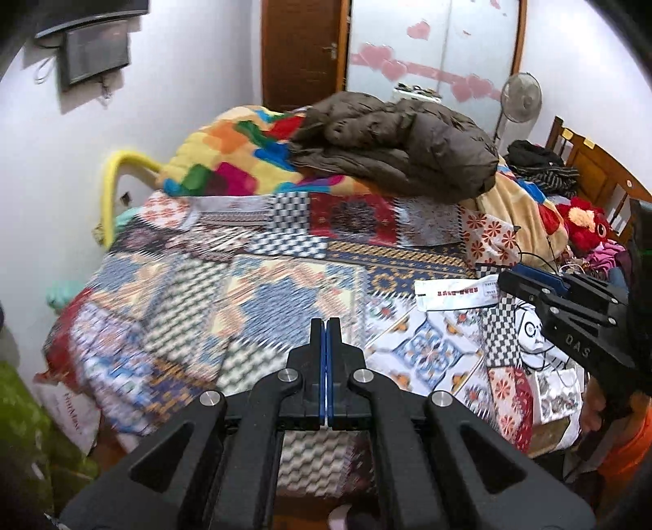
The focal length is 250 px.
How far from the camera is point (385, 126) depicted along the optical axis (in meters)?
0.48

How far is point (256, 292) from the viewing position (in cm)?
40.7

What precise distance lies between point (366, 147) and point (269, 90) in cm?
252.6

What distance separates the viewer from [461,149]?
0.39 metres

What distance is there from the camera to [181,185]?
24.69 inches

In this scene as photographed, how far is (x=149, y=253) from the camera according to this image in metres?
0.45

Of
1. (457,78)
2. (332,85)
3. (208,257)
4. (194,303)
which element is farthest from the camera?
(332,85)

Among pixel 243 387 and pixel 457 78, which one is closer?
pixel 243 387

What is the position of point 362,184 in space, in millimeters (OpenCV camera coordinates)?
(83, -178, 544)

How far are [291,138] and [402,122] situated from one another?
1.092ft

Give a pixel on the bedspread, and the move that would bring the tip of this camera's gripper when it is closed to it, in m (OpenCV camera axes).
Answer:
(245,294), offset (-0.136, 0.018, 0.273)

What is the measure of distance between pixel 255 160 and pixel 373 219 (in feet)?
1.25

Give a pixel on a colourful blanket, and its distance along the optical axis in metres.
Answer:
(232, 155), 0.647 metres

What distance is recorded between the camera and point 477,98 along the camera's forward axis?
154.2 cm

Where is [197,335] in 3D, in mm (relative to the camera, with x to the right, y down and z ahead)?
(-203, 114, 344)

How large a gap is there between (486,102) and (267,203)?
7.362 feet

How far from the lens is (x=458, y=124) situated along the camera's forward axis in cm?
58.8

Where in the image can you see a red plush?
(583, 224)

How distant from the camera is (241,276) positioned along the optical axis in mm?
429

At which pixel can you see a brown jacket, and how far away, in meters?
(399,143), 0.484 meters

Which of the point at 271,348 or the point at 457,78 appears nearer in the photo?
the point at 271,348
